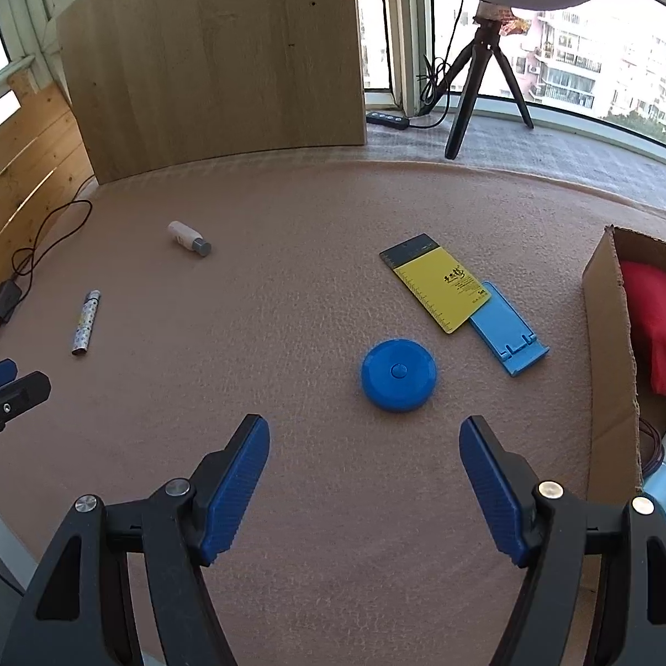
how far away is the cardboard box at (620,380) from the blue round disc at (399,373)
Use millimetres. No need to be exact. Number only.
144
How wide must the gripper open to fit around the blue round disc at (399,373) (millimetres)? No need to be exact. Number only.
49
